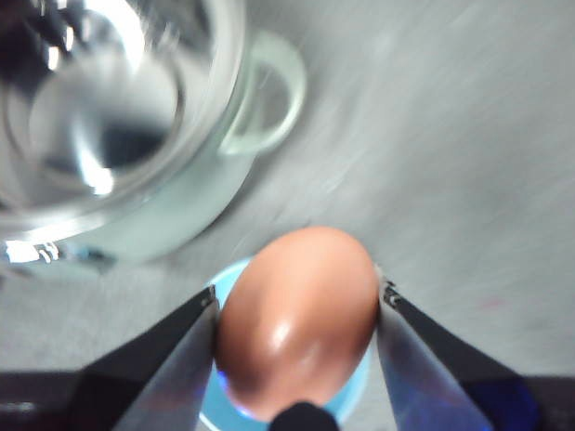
Work out how much farther the surface at <413, 257> lies from the camera than the plate at pixel <356, 386> does. Round it.
Answer:
7 cm
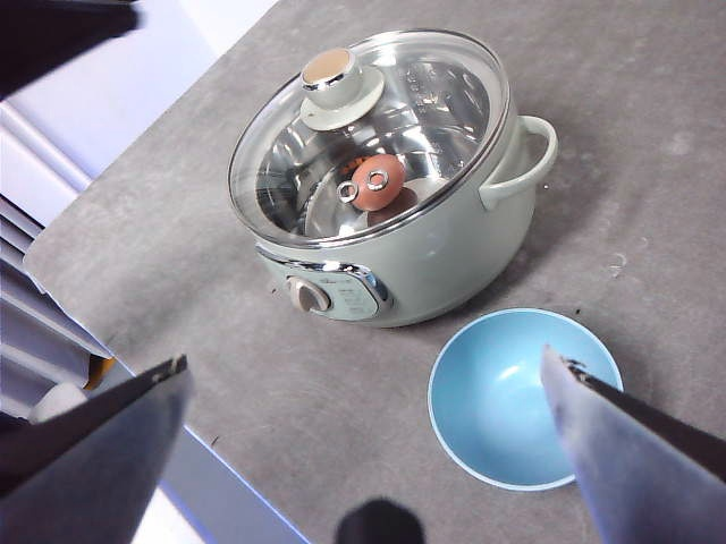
Work out how much farther the brown egg at pixel <380, 178> lies from the camera than the plate at pixel <524, 396> does. Round it.
Answer:
8 cm
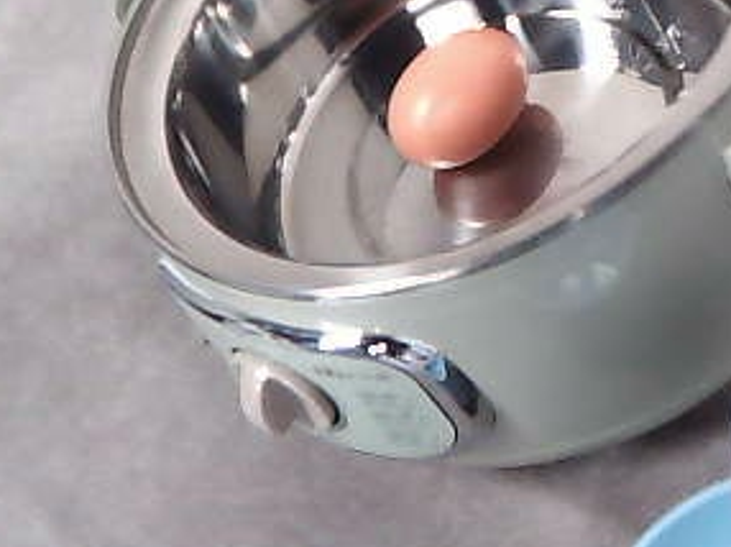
Work out how much farther the surface at <463, 8> lies from the camera than the surface at <400, 297> does. Round it.
Answer:
15 cm
